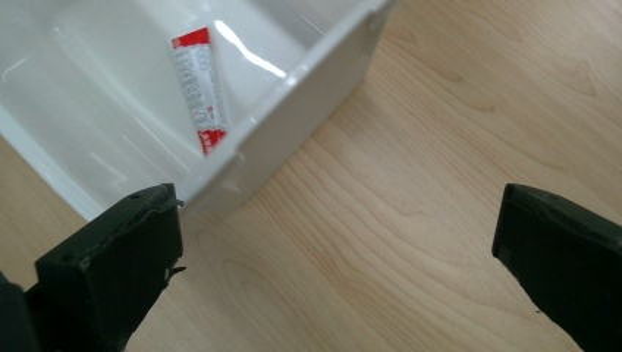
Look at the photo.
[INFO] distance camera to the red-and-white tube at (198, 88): 0.247 m
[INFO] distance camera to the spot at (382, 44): 0.251 m
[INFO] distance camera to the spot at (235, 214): 0.236 m
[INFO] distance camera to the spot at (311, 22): 0.254 m
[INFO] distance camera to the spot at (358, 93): 0.246 m
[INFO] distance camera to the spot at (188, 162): 0.242 m
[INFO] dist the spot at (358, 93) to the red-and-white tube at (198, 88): 0.124 m
